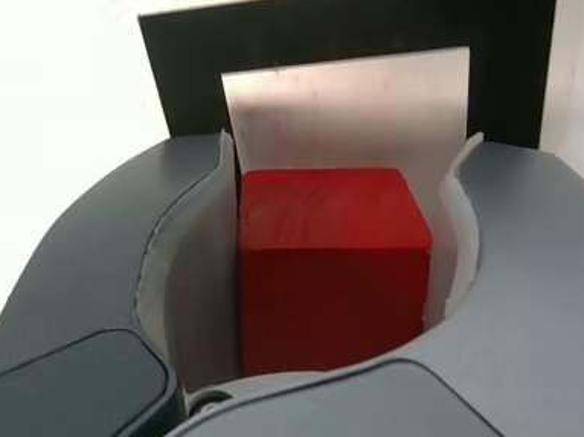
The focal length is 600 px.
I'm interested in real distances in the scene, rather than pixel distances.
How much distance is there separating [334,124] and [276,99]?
1.7 centimetres

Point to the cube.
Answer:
(333, 262)

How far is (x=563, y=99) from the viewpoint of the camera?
0.153m

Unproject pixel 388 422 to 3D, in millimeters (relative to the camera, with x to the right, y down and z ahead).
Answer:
(9, 20, 60)

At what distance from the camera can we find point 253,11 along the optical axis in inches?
5.60

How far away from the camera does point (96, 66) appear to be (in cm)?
15.3

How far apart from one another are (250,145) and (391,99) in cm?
4.0

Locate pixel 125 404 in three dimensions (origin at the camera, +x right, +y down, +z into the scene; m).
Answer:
(-0.019, 0.021, 0.066)

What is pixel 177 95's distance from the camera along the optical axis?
158 millimetres

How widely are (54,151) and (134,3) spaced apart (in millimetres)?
54

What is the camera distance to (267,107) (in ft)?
0.520

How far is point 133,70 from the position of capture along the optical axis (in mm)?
154

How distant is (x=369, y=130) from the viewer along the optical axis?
0.161 m

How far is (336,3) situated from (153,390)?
0.345ft

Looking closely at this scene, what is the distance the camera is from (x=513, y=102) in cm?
15.4

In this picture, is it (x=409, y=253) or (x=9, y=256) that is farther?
(x=9, y=256)

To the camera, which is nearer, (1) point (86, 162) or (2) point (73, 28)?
(2) point (73, 28)

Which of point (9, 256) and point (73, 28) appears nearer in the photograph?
point (73, 28)
